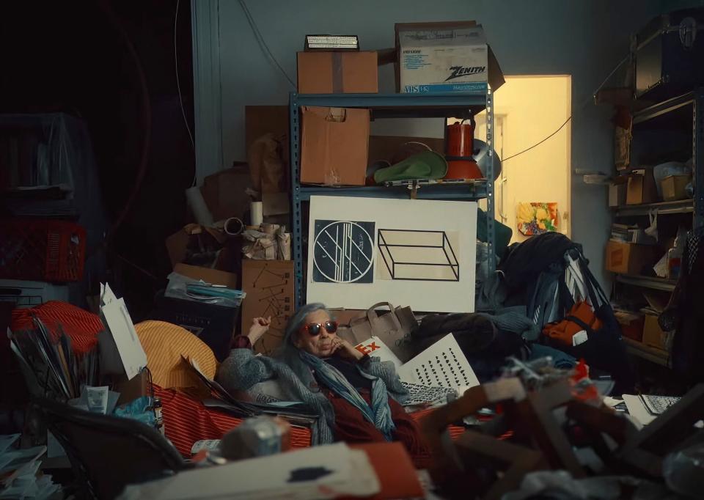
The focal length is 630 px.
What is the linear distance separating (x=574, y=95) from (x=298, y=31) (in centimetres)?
194

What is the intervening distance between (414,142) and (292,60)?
1.12m

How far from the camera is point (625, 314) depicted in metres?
4.06

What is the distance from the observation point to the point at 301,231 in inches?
132

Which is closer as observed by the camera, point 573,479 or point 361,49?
point 573,479

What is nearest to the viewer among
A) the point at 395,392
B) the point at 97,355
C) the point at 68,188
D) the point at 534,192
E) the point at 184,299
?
the point at 97,355

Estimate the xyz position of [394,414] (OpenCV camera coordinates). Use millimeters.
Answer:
(159, 610, 2322)

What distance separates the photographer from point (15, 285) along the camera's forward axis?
11.6ft

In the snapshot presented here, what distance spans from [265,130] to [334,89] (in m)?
0.81

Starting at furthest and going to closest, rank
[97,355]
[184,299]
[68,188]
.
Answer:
[68,188], [184,299], [97,355]

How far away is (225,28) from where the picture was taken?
4.27 m

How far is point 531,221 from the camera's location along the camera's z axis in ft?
18.7

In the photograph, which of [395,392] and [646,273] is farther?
[646,273]

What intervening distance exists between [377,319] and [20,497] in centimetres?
185

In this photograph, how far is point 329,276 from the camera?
11.1 feet

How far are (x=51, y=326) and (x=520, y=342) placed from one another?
2.01 m

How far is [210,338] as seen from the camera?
3.06m

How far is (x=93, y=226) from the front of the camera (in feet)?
14.3

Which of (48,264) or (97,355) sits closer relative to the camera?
(97,355)

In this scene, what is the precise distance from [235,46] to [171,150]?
2.97 ft

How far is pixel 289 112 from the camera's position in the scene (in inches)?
139

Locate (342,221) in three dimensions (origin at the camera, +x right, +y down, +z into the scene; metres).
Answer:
(-0.05, -0.15, 3.39)

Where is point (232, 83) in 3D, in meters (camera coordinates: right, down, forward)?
(-0.82, -1.14, 4.28)
